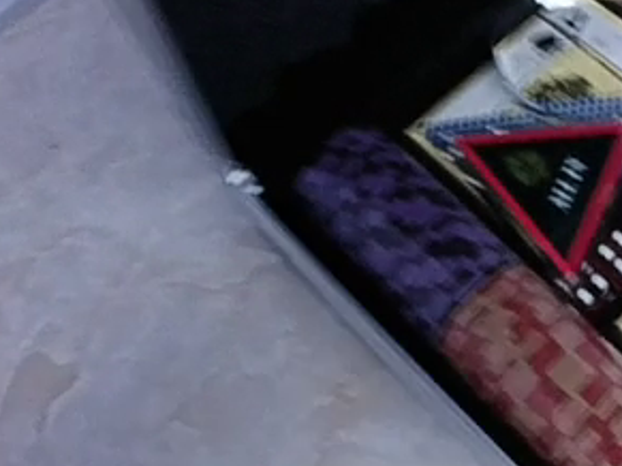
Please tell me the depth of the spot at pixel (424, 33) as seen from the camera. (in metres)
0.259 m.
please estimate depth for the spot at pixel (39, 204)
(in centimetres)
31.8 cm.
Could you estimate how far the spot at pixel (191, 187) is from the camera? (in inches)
11.9 in.
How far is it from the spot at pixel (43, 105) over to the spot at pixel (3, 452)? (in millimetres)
162 mm.
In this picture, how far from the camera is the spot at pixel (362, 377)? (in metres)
0.254 m.
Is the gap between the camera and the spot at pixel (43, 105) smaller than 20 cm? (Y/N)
N.
